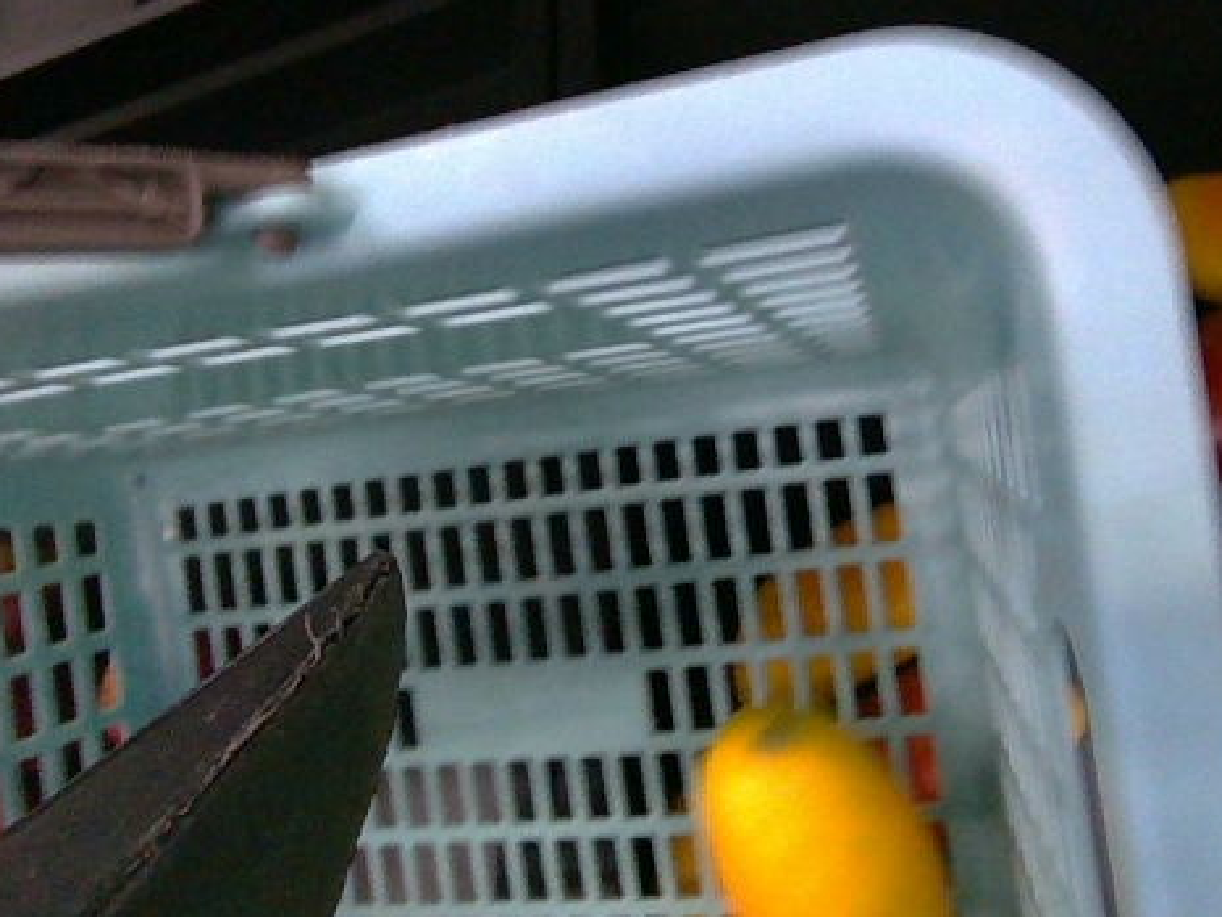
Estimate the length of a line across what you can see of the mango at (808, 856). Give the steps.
Real size ≈ 6.6 cm
Edges: (716, 879), (931, 827)
Size in pixels = √((931 - 716)² + (879 - 827)²) = 221 px
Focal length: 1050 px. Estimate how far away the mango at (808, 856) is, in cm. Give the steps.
Depth = focal length × real size / size in pixels = 1050 × 6.6 / 221 = 31.4 cm
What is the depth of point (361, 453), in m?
0.384
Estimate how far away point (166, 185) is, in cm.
15.1
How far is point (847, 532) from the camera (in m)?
0.365
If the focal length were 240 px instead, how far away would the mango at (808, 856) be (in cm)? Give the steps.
Depth = focal length × real size / size in pixels = 240 × 6.6 / 221 = 7.2 cm
